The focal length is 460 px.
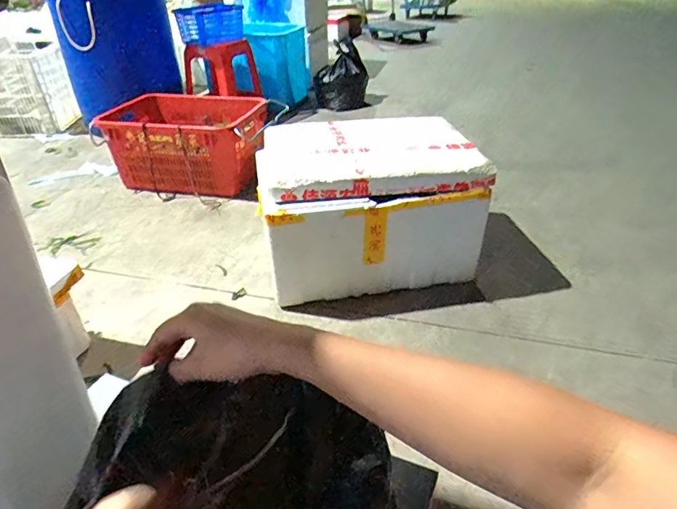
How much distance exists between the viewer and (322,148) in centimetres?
124.0

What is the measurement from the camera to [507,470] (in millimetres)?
284

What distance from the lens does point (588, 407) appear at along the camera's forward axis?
281 mm

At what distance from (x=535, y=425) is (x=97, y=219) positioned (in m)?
1.67

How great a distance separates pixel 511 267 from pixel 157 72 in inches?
77.85

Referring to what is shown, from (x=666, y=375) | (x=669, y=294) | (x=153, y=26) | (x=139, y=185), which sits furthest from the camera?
(x=153, y=26)

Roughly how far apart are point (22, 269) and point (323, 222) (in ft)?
2.23

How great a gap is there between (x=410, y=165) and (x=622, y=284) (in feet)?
2.17

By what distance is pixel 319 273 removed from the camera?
1185mm

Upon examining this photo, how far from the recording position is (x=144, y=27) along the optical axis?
217.2 centimetres

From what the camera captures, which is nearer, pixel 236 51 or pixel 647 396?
pixel 647 396

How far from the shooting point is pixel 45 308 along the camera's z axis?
50.7 cm

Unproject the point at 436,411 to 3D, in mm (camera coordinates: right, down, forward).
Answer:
(65, 104, 304)

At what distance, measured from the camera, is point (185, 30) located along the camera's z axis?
6.670 ft

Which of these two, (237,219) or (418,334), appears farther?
(237,219)

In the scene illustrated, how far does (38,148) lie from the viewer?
2108mm

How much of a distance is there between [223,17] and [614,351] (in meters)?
2.15

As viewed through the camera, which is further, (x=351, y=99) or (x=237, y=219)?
(x=351, y=99)

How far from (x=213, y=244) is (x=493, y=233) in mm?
851

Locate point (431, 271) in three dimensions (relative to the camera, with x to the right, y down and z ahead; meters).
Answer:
(0.255, 0.047, 1.259)

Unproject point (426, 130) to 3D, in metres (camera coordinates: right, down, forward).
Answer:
(0.234, -0.329, 1.214)

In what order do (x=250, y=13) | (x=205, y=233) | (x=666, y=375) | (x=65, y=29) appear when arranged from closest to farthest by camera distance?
(x=666, y=375) < (x=205, y=233) < (x=65, y=29) < (x=250, y=13)

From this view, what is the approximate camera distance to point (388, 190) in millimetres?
1109
